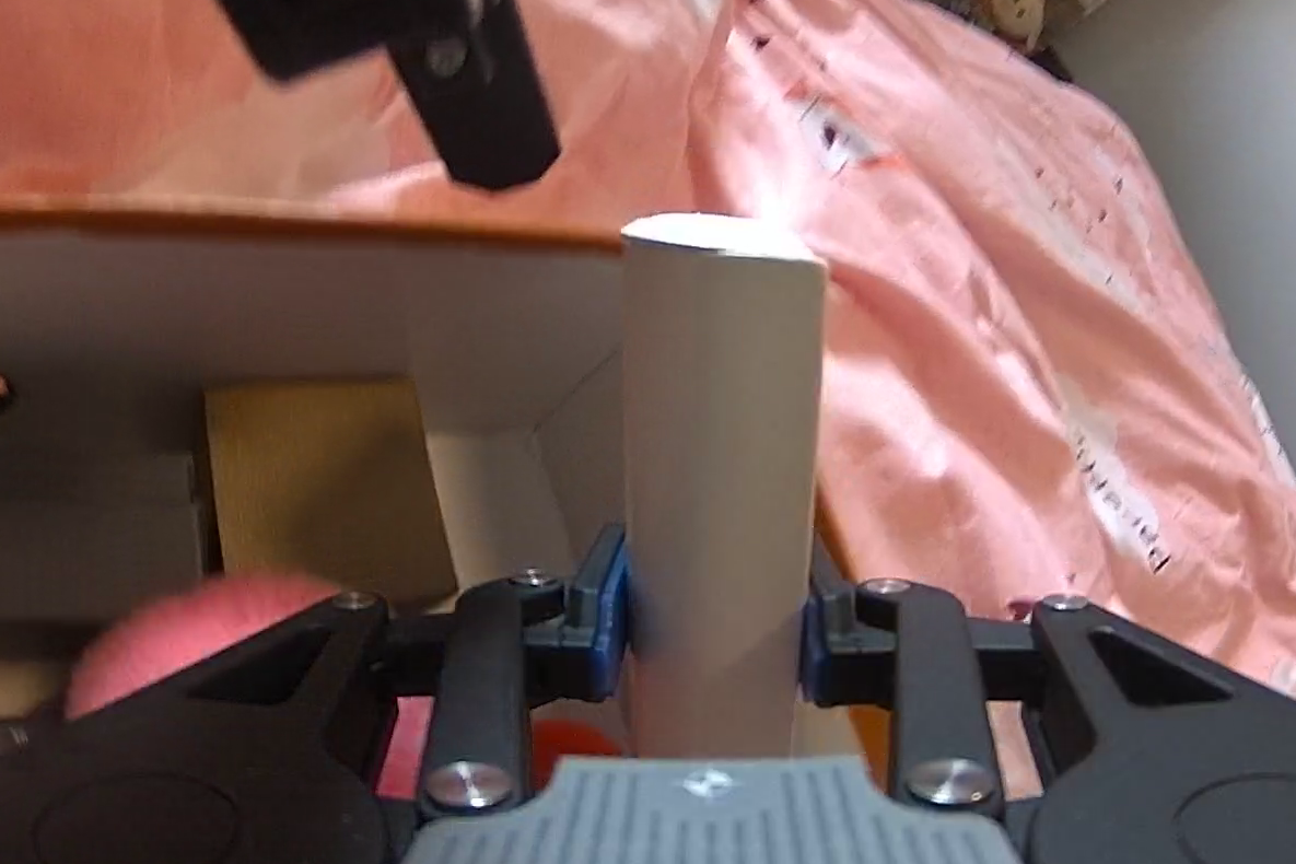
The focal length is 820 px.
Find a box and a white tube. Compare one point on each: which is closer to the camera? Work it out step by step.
Box: at (235, 224), depth: about 12.6 cm
White tube: at (722, 448), depth: about 10.1 cm
Compare the depths: 10.1 < 12.6
Closer to the camera: white tube
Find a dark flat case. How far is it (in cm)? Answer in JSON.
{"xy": [27, 536], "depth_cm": 10.8}
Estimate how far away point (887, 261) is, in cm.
40.8
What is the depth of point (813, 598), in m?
0.11
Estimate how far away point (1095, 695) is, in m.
0.07
